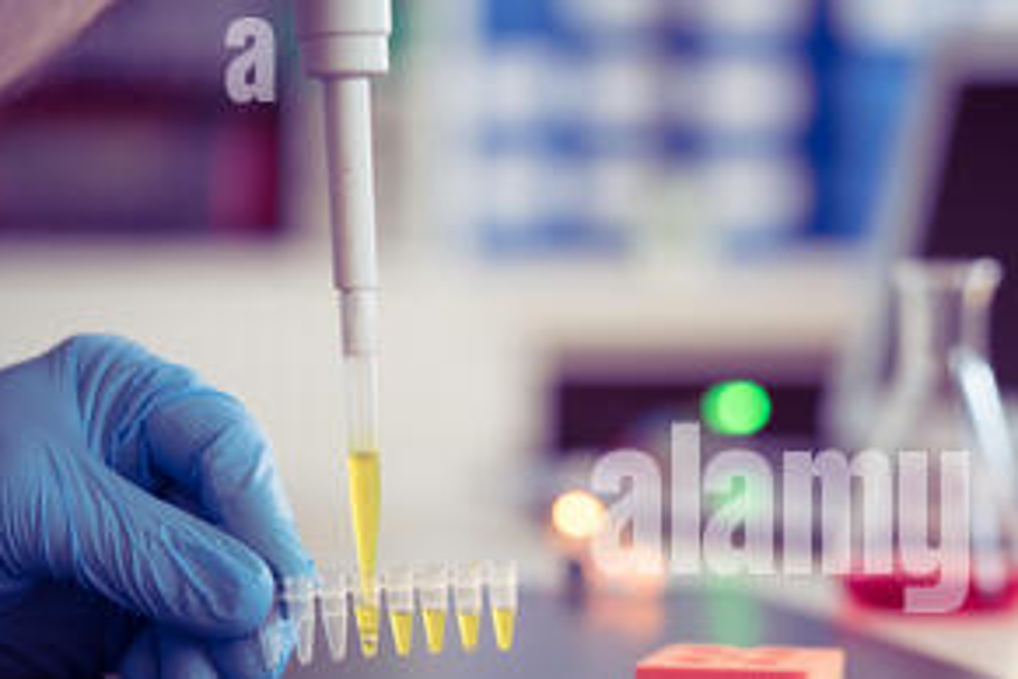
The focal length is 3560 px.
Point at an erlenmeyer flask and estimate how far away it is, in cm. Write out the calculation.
Position in the image: (949, 425)
Endpoints: (939, 260), (963, 607)
Apparent size = sqrt((963 - 939)^2 + (607 - 260)^2) = 348 px
Real size ≈ 15.9 cm
Distance = focal length * real size / apparent size = 3560 * 15.9 / 348 = 162.7 cm
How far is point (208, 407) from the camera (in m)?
1.305
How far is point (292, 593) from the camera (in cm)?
128.6
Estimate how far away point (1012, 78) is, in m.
2.093
